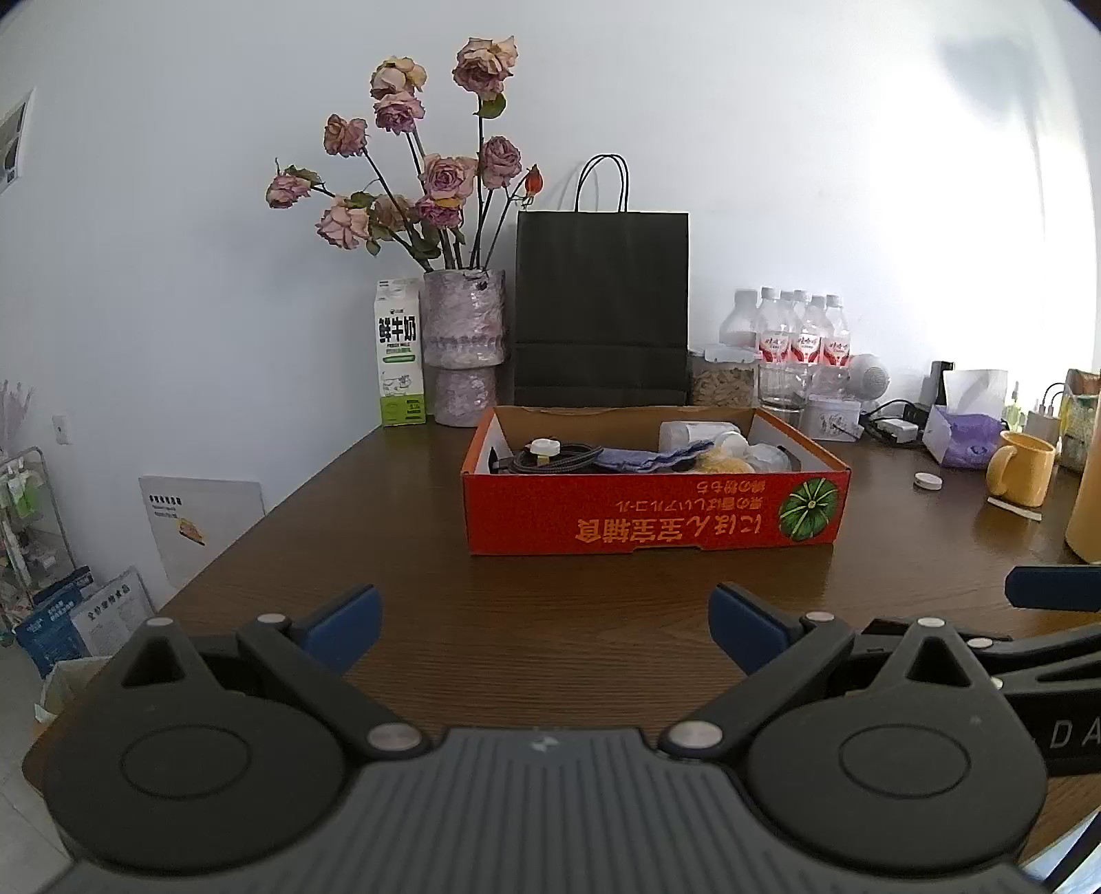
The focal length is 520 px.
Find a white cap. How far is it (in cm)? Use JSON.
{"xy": [927, 482], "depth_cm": 51.5}
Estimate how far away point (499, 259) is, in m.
0.783
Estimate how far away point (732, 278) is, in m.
0.778
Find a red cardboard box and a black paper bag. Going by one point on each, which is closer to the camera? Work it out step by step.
Red cardboard box: at (654, 516), depth ≈ 39.3 cm
Black paper bag: at (603, 310), depth ≈ 71.4 cm
Comparison: 39.3 < 71.4
Closer to the camera: red cardboard box
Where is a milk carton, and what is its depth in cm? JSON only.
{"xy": [398, 362], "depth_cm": 76.8}
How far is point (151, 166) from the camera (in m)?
0.757
